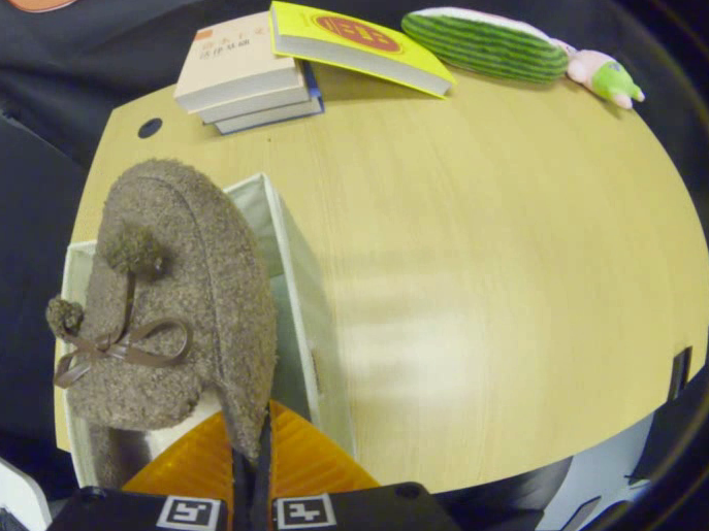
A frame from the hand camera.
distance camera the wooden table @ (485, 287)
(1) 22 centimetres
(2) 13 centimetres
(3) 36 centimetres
3
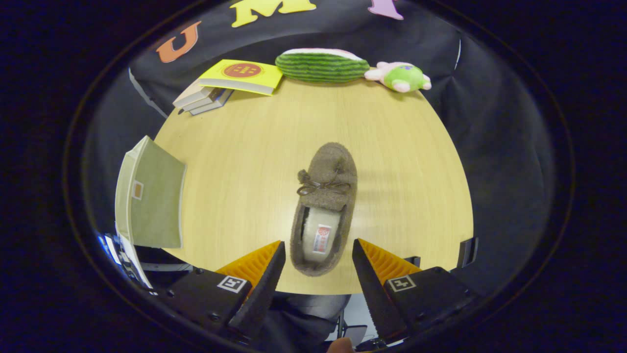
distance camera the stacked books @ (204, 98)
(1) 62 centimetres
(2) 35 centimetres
2
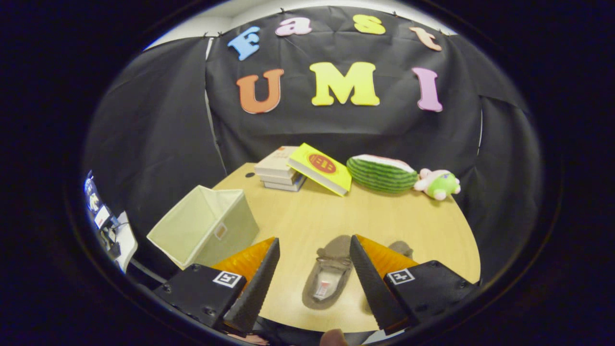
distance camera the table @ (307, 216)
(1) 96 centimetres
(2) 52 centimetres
2
